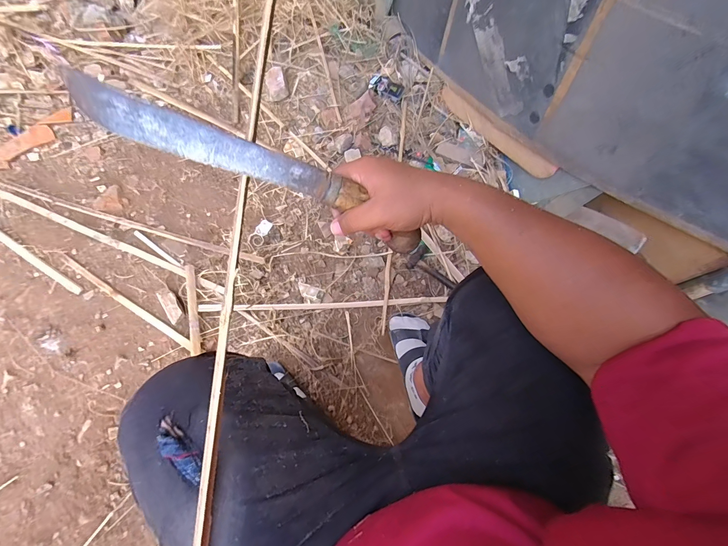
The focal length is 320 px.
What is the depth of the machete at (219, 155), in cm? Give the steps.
Opposite edges: (66, 86), (421, 236)
Physical span: about 37.3 cm
Span in pixels = sqrt((421 - 66)^2 + (236 - 86)^2) = 385 px
Depth = focal length * physical span / span in pixels = 320 * 37.3 / 385 = 31.0 cm
